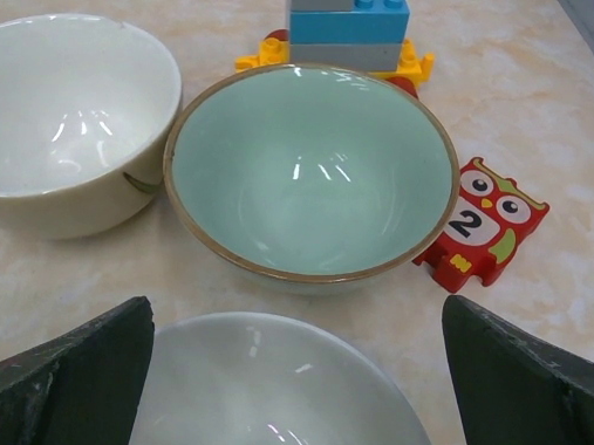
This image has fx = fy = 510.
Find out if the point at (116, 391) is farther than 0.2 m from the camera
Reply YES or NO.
NO
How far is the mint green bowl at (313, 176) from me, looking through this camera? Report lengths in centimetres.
About 24.7 cm.
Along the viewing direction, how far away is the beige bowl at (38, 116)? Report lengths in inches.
Depth: 10.5 in.
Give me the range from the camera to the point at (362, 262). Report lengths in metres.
It's 0.218 m away.
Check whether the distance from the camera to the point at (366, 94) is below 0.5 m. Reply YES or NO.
YES
